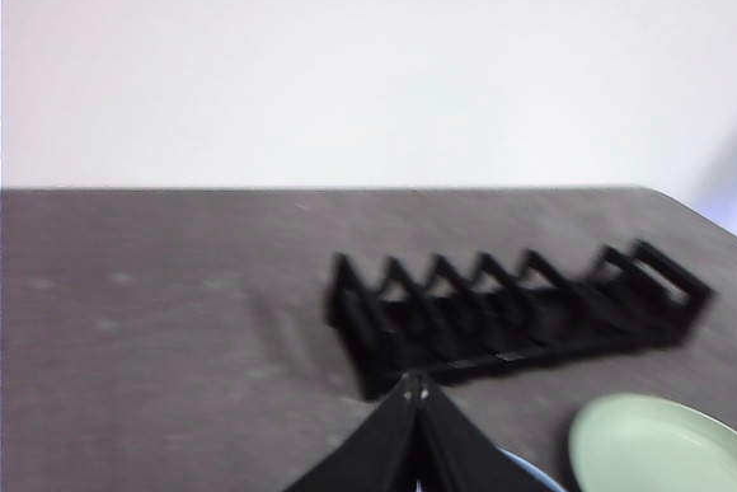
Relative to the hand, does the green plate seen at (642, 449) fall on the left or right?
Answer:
Right.
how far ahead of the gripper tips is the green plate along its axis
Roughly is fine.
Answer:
31 centimetres.
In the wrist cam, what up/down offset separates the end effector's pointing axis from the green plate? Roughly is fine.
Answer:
Down: 24 centimetres.
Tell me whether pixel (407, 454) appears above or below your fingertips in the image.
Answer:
Below.
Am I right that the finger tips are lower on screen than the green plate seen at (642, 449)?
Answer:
No.
